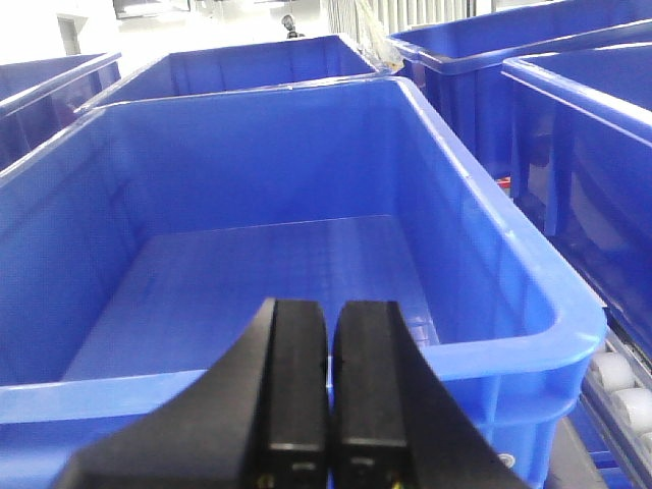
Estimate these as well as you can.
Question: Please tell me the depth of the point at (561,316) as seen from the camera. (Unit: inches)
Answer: 6.7 inches

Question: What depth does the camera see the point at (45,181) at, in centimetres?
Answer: 38.5 centimetres

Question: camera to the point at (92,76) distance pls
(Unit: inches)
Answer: 34.6 inches

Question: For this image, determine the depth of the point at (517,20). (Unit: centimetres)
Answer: 103.4 centimetres

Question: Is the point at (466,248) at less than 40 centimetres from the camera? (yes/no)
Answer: Yes

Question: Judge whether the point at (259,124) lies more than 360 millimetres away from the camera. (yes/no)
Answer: Yes

